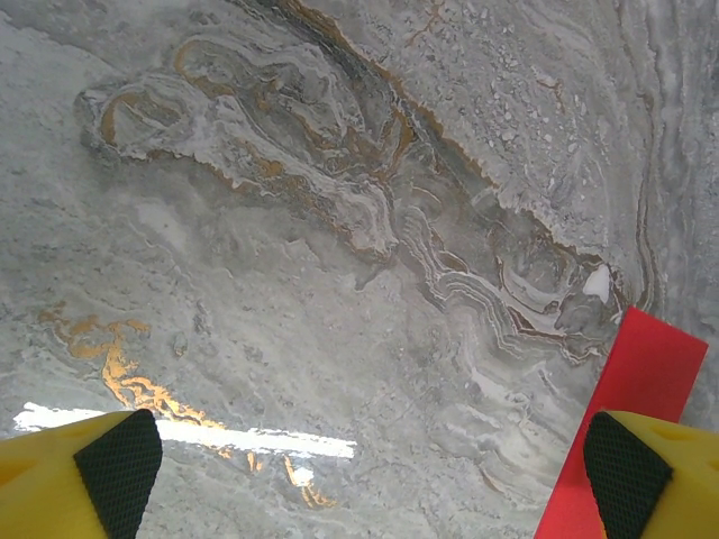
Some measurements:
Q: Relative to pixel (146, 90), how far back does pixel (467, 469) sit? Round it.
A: approx. 0.09m
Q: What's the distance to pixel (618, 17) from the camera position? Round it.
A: approx. 0.19m
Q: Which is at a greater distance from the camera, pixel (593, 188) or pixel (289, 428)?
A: pixel (593, 188)
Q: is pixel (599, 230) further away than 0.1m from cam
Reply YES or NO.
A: YES
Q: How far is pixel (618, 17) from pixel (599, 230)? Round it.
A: approx. 0.09m
